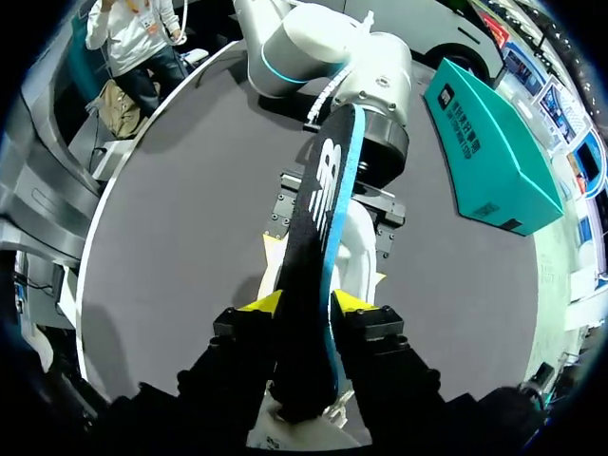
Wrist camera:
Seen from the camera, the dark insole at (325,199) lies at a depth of 10.5 centimeters.
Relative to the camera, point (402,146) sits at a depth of 13.1 centimeters.
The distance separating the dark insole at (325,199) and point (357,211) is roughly 2.7 centimeters.
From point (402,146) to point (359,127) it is 5.5 centimeters.
